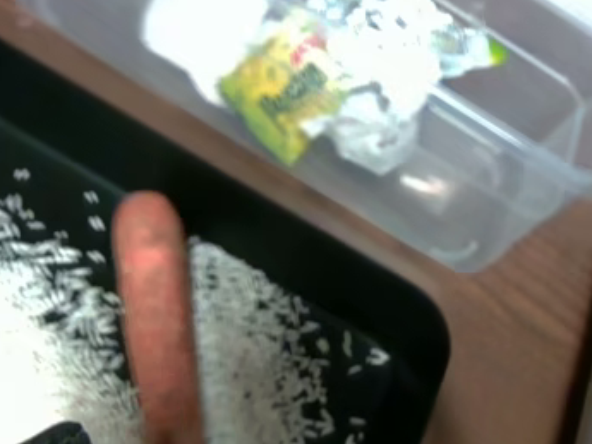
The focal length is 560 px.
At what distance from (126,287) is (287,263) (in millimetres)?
71

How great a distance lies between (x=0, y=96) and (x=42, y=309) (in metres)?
0.103

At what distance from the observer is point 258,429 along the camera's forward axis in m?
0.221

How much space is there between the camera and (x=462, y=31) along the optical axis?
305 millimetres

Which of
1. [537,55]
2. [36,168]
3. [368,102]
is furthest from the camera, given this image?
[537,55]

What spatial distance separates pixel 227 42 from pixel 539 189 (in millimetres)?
150

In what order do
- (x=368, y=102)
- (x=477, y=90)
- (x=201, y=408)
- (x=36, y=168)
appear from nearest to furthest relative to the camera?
(x=201, y=408) < (x=368, y=102) < (x=36, y=168) < (x=477, y=90)

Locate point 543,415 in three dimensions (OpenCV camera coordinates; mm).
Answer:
(123, 96, 261)

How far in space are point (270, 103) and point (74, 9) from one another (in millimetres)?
110

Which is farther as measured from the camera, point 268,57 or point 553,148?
point 553,148

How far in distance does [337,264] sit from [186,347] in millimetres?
72

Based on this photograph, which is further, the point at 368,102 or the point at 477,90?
the point at 477,90

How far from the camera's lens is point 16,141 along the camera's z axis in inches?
10.52

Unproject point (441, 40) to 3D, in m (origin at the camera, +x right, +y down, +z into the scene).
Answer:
(0.079, -0.098, 0.300)

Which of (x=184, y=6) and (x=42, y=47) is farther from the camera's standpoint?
(x=42, y=47)

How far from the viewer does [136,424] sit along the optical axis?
0.211 m

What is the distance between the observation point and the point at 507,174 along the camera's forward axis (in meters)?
0.228

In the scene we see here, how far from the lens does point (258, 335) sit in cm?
24.4

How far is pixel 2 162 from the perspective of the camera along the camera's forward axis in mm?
259

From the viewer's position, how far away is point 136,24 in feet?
0.905

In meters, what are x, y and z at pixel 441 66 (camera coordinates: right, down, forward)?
(0.077, -0.082, 0.291)

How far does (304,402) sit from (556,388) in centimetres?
13.8

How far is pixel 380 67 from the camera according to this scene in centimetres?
22.2
